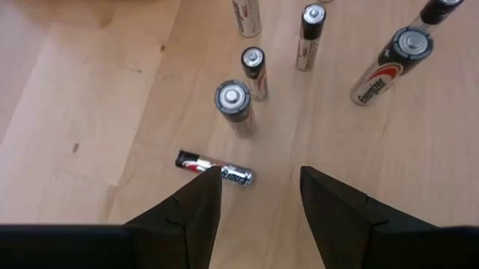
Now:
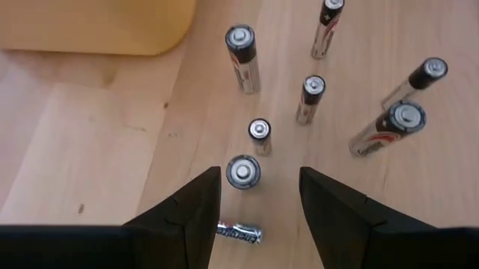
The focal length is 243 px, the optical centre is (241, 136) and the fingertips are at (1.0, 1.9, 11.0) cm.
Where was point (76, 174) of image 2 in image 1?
[71, 114]
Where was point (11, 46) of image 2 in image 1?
out of view
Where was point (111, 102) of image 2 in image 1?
[107, 44]
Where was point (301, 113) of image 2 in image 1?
[300, 54]
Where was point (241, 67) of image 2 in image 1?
[240, 1]
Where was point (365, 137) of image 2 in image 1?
[366, 77]
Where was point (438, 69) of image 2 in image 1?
out of view
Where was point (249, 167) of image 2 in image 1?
[239, 92]
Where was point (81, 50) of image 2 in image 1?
out of view
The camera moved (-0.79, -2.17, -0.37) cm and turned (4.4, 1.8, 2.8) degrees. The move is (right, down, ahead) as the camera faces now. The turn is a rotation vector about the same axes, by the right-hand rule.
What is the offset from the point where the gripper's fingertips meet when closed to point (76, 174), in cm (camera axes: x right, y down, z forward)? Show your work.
Match in image 1: (71, 114)
Lens distortion: small
With the camera's turn undone = (71, 114) rotated by (-4.4, -1.8, -2.8) degrees = (59, 141)
Shift in y = 141 - 174 = -33 px
Pixels from centre = 141 - 136 = 5 px
Depth = (focal length * move down - pixels from centre * move ahead) / shift = (243 * (-2.17) - 5 * (-0.37)) / (-33) = (-527.31 - (-1.85)) / (-33) = -525.46 / (-33) = 15.9 cm
Right of the camera = (x - centre x) * depth / focal length = (76 - 241) * 15.9 / 243 = -10.8 cm
Down from the camera = (y - centre y) * depth / focal length = (174 - 136) * 15.9 / 243 = 2.5 cm
Offset = (right, down, depth) - fingertips = (-10.8, 2.5, 15.9) - (1.0, 1.9, 11.0) = (-11.8, 0.6, 4.9) cm
Would the fingertips close on that exact spot? no
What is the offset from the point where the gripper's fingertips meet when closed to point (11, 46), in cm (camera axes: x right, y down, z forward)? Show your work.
Match in image 1: out of view, so can't triangulate
Depth by eye: about 17.5 cm
Right of the camera: about -16.7 cm
Down from the camera: about -6.6 cm
Offset = (right, down, depth) - fingertips = (-16.7, -6.6, 17.5) - (1.0, 1.9, 11.0) = (-17.7, -8.5, 6.5) cm
Would the fingertips close on that exact spot? no
